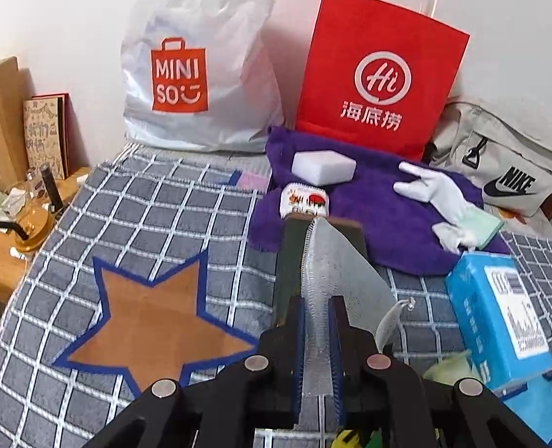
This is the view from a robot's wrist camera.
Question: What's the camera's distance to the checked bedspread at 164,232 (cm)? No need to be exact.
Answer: 33 cm.

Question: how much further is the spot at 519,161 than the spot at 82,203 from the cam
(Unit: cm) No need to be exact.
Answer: 8 cm.

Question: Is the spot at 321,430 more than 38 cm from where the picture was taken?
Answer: No.

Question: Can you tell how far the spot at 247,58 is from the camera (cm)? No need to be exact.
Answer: 32 cm.

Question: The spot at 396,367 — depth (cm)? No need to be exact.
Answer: 7 cm.

